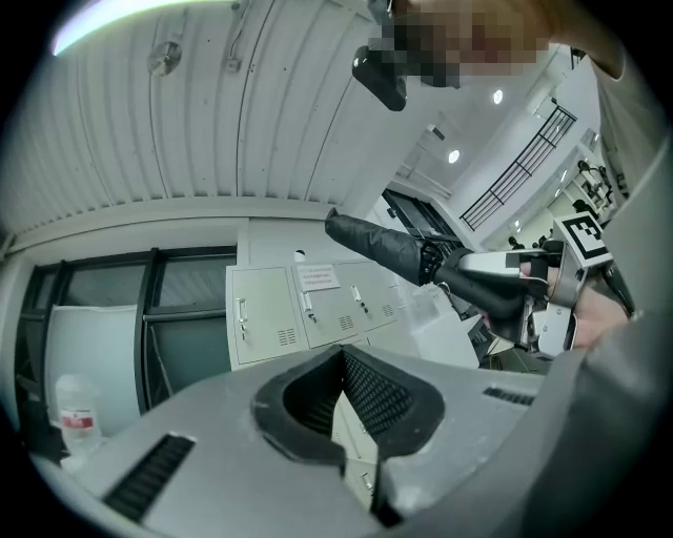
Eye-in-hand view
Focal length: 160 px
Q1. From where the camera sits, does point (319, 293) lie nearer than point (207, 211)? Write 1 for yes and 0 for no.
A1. 1

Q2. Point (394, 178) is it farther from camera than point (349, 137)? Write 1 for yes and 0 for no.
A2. 1

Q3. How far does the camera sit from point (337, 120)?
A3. 106.6 centimeters.

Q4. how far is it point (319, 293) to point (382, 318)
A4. 38.6 centimeters.

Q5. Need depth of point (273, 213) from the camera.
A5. 150.0 centimeters.

